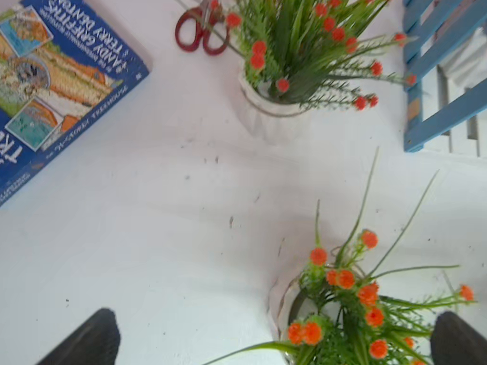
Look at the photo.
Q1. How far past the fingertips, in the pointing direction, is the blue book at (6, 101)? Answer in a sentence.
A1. The along-axis distance from the fingertips to the blue book at (6, 101) works out to 23.7 centimetres.

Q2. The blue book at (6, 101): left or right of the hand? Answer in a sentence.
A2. Compared with the jaws, the blue book at (6, 101) is off to the left.

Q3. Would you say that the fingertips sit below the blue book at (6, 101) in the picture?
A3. Yes.

